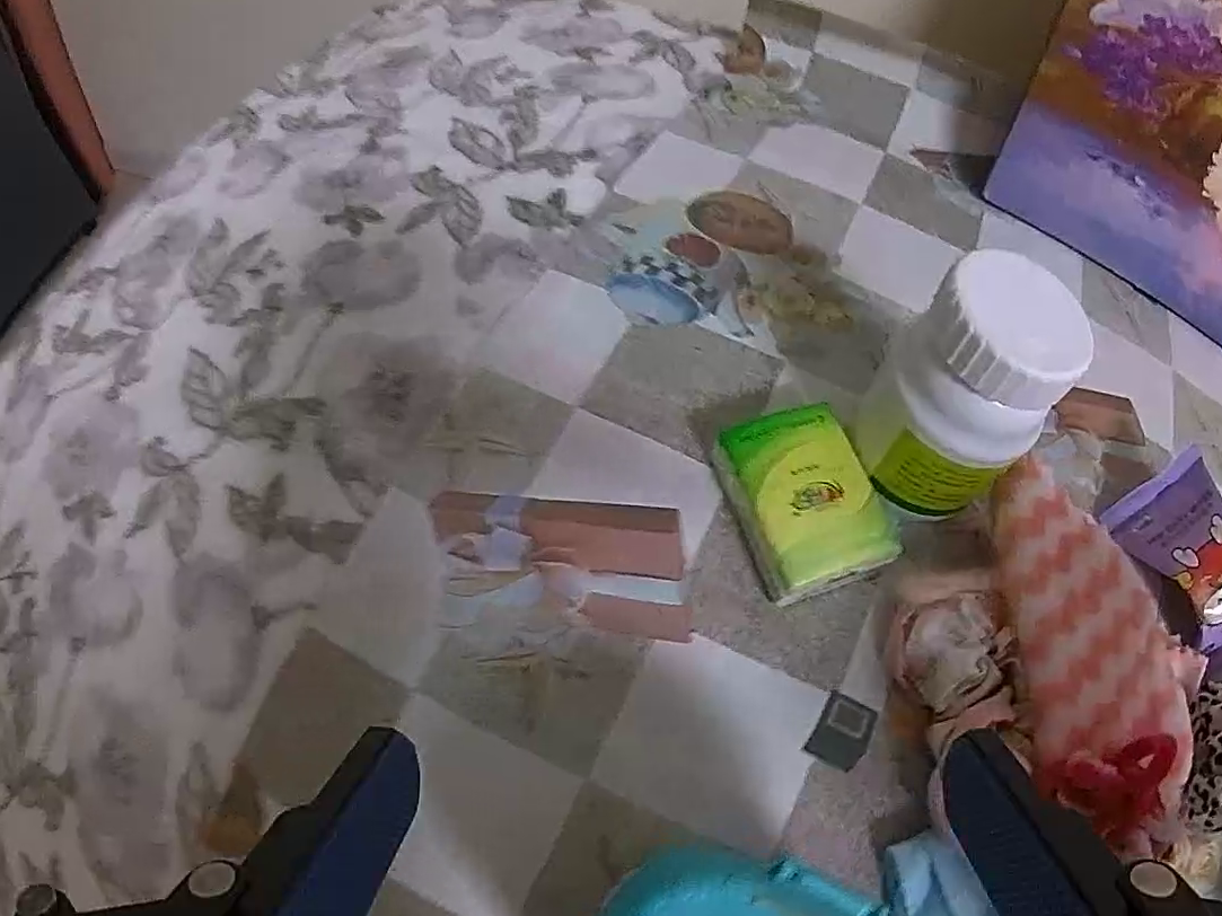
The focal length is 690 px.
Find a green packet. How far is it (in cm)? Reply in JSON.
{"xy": [814, 520], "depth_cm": 22.9}
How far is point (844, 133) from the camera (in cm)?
35.1
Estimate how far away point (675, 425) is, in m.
0.27
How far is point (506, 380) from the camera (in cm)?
26.7
